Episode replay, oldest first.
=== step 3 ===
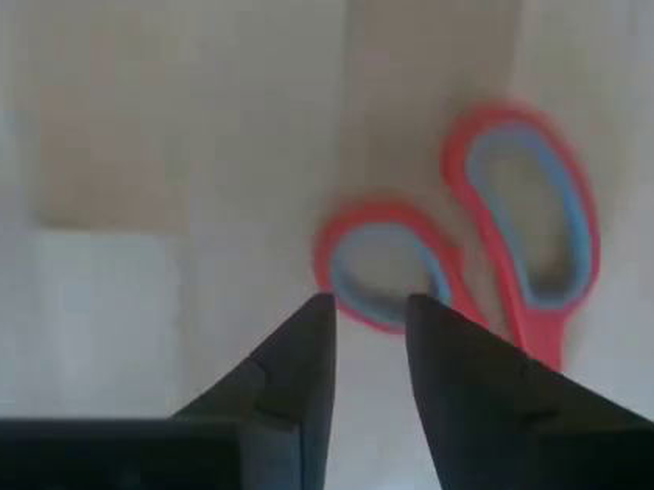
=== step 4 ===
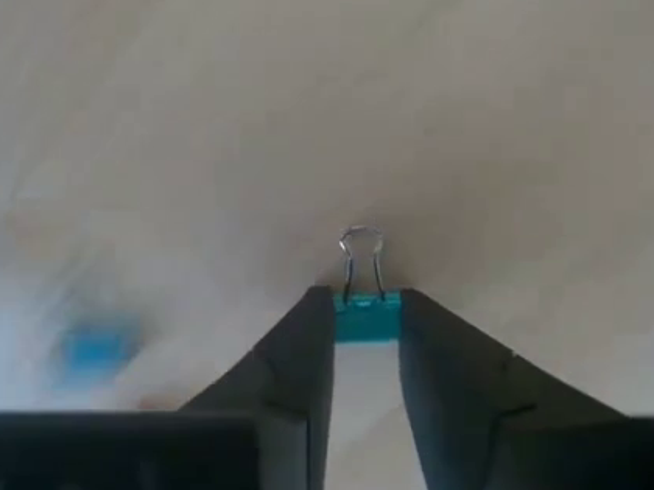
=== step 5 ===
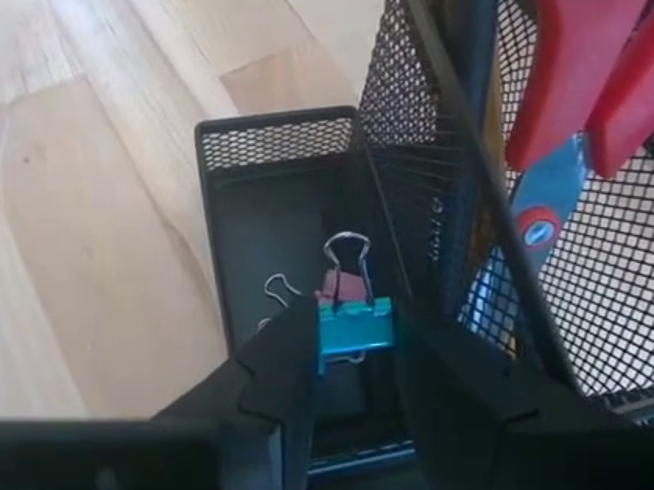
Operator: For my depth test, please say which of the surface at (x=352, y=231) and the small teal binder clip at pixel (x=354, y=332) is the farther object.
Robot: The surface at (x=352, y=231) lies farther out.
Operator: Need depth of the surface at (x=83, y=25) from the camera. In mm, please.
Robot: I'd say 211 mm.
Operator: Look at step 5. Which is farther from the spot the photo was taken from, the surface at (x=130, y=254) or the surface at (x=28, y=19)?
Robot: Looks like the surface at (x=28, y=19).
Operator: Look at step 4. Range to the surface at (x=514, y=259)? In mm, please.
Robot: Estimated at 114 mm.
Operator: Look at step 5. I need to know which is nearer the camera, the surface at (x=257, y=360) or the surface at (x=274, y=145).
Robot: The surface at (x=257, y=360), by the look of it.
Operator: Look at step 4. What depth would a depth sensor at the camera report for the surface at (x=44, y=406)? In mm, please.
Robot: That's 121 mm.
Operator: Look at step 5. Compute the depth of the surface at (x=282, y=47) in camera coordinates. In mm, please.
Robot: The depth is 219 mm.
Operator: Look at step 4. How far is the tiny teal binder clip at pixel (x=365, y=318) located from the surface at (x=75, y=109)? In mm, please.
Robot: That's roughly 72 mm.
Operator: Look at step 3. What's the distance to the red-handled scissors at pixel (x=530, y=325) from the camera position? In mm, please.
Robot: About 160 mm.
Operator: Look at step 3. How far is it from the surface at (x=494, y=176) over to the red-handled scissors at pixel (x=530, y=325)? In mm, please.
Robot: Roughly 50 mm in a straight line.
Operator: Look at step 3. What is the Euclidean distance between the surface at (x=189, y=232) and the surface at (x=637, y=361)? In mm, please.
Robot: Best guess: 157 mm.
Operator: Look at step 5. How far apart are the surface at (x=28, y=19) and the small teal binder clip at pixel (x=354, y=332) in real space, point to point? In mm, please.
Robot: I'd say 206 mm.
